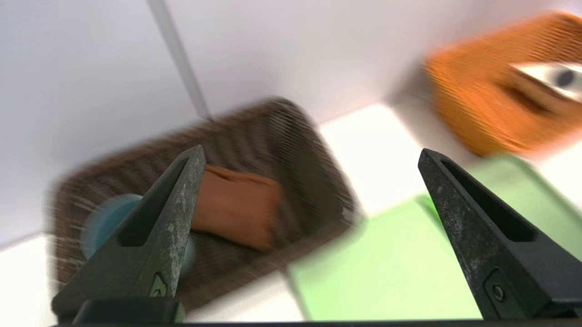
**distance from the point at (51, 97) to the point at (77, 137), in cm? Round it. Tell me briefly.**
About 6 cm, straight-line.

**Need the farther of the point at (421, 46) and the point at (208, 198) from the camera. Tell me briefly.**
The point at (421, 46) is the more distant one.

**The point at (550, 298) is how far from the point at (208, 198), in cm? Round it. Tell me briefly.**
Roughly 32 cm in a straight line.

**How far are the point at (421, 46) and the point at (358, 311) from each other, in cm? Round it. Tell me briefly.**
Straight line: 38 cm.

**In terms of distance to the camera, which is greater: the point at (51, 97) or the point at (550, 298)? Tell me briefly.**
The point at (51, 97) is more distant.

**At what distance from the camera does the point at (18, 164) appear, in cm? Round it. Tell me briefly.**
That's 31 cm.

